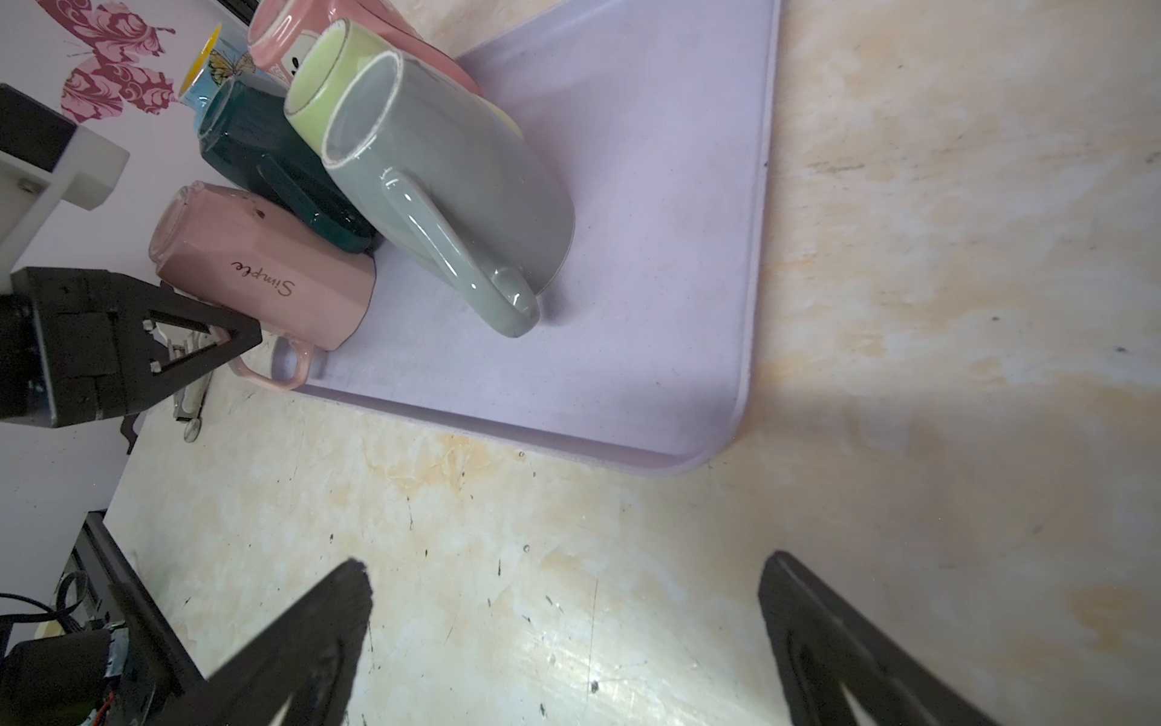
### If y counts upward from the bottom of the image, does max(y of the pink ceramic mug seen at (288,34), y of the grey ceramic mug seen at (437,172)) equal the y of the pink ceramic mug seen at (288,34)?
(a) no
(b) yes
b

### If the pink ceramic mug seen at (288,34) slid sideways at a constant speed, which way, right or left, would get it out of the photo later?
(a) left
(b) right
b

